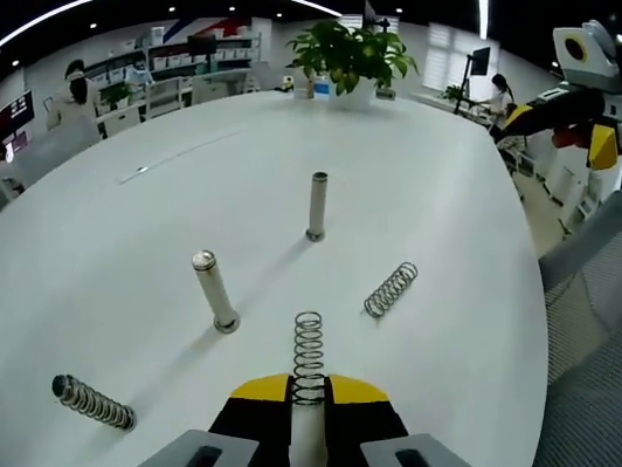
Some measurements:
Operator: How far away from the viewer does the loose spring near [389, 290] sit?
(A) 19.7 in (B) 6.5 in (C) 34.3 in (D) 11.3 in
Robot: (B)
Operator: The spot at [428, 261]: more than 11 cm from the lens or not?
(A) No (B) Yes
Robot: (B)
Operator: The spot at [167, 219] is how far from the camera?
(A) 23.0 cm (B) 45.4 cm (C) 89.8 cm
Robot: (A)
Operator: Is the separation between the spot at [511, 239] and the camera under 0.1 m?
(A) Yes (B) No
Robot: (B)
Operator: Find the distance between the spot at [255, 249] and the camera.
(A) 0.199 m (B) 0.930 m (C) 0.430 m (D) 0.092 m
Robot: (A)
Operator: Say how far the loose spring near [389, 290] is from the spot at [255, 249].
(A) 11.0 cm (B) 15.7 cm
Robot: (A)
